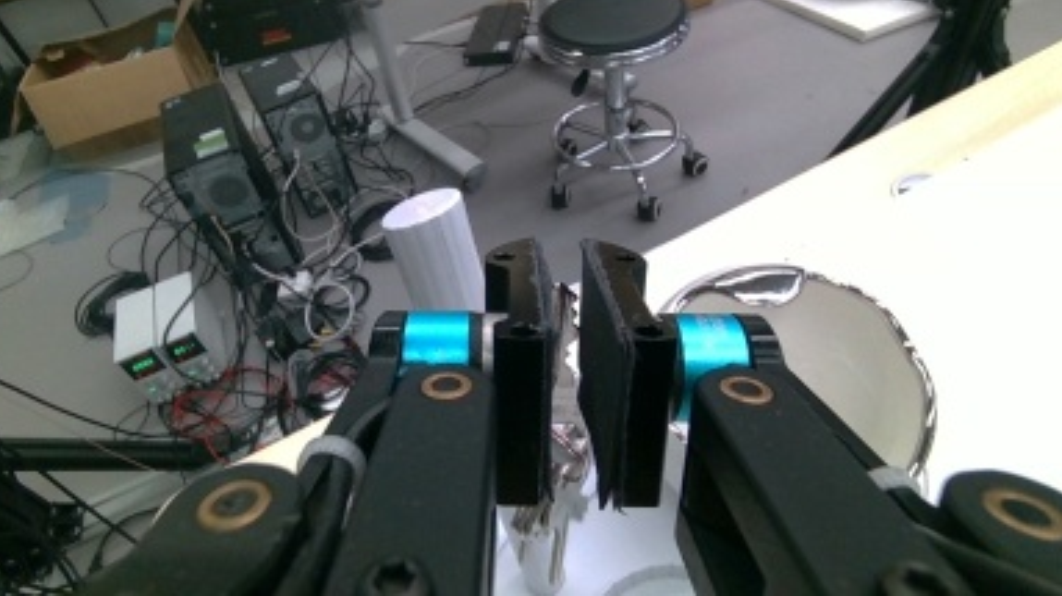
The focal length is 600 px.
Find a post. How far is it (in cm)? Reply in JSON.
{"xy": [433, 256], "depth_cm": 14.1}
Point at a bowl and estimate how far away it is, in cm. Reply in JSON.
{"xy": [813, 347], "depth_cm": 32.8}
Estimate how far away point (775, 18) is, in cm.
210.8
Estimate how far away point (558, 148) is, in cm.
151.9
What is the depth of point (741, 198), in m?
1.481
